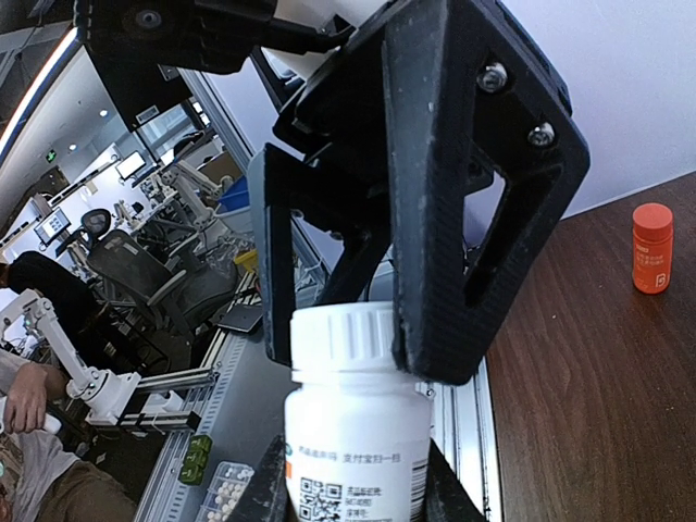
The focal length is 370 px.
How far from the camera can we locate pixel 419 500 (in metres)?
0.063

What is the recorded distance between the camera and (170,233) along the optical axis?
141.30 inches

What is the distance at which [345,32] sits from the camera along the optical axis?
99mm

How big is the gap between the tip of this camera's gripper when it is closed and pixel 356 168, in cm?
10.1

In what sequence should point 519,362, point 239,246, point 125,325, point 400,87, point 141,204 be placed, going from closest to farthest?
1. point 400,87
2. point 519,362
3. point 239,246
4. point 125,325
5. point 141,204

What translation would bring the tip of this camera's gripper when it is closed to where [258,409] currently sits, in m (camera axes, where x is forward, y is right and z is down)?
(0.465, -0.157, 0.192)

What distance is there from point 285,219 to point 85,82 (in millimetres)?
4725

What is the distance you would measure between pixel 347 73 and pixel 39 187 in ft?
16.659

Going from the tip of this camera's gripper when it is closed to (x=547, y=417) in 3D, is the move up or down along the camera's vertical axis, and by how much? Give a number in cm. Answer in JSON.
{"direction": "down", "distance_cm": 11.7}

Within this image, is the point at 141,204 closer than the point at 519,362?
No

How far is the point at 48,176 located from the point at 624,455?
17.684ft

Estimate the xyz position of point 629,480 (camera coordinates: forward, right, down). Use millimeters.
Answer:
(234, 258, 207)

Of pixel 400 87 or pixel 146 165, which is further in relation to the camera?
pixel 146 165

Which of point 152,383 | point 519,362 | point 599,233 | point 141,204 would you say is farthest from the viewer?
point 141,204

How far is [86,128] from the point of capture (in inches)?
133.82

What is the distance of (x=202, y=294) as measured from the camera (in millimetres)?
1847

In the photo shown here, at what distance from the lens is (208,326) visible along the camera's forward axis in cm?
193.8

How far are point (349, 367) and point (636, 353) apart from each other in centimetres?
42.7

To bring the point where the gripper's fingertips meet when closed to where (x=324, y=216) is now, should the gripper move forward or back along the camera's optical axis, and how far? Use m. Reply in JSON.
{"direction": "forward", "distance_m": 0.045}

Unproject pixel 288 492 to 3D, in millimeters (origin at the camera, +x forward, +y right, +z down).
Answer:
(70, -14, 52)

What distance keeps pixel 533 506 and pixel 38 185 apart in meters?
5.254

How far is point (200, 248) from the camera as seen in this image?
126.7cm

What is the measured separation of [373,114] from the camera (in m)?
0.113

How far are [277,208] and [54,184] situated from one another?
5.012 m

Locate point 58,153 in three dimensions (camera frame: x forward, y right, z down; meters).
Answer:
(3.475, -3.705, -1.314)

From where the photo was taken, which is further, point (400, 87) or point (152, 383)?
point (152, 383)

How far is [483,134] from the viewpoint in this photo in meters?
0.083
